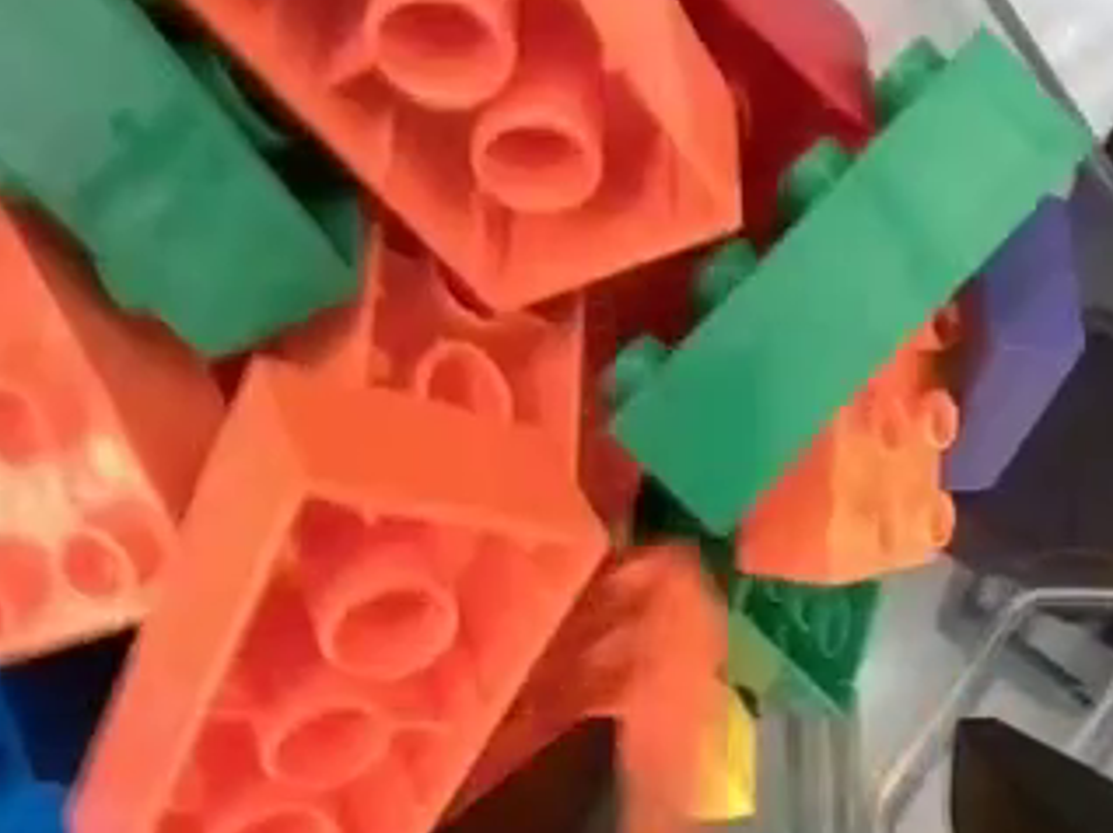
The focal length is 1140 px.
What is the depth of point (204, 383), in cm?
12.5
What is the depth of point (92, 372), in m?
0.111
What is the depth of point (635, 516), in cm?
17.0
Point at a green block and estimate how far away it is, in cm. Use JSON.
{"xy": [726, 404], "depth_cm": 14.3}
